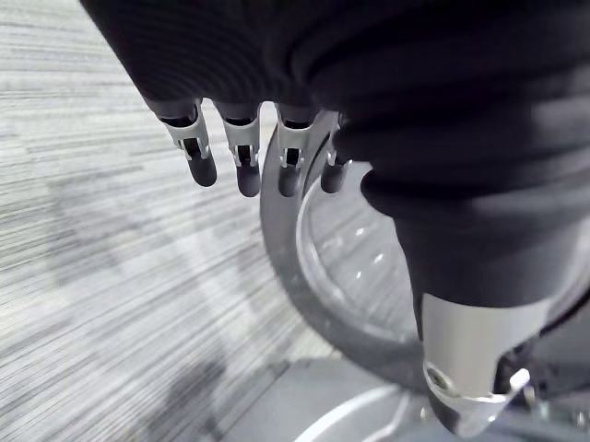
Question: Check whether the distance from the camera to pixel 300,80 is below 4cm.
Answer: no

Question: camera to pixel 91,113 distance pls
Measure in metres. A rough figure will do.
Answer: 0.58m

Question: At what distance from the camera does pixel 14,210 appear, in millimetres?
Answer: 437mm

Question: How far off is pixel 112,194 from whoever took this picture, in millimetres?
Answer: 545mm

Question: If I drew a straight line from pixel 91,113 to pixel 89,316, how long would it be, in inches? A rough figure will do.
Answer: 16in

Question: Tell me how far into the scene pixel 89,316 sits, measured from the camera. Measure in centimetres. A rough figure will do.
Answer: 45cm

